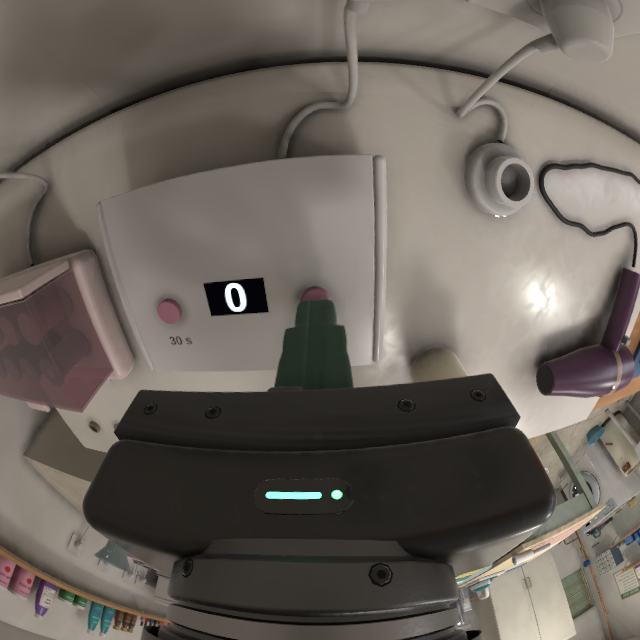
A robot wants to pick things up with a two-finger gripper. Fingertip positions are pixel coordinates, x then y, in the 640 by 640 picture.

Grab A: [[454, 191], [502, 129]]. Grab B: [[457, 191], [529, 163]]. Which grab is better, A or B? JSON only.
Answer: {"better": "B", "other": "slips"}

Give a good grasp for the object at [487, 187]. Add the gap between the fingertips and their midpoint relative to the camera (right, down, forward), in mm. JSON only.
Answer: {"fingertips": [[489, 227], [494, 132]], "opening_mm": 89, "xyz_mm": [154, -124, 205]}

